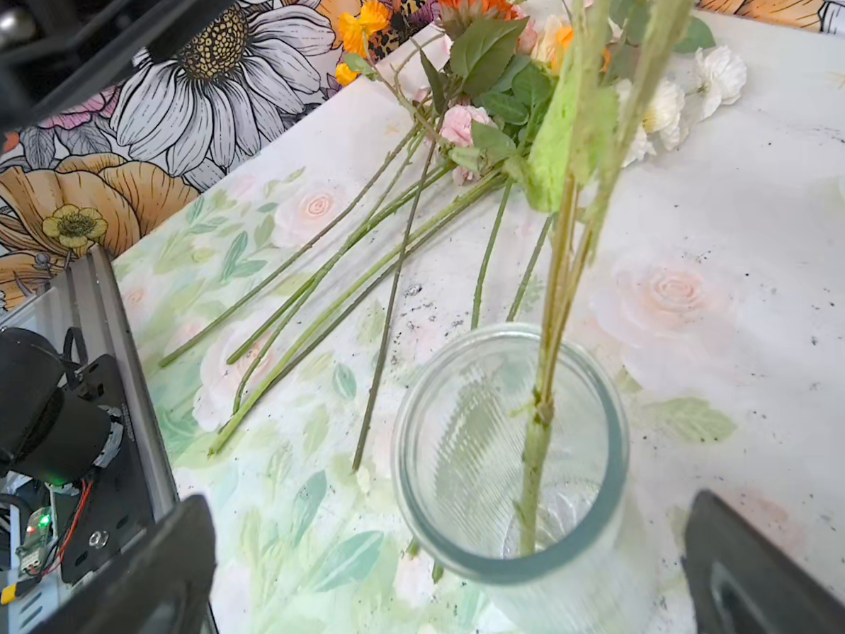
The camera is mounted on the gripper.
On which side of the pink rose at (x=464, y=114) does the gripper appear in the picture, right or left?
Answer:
left
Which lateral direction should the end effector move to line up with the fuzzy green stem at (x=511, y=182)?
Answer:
right
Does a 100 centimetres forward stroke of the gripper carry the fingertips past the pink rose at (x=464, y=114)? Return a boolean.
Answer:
true
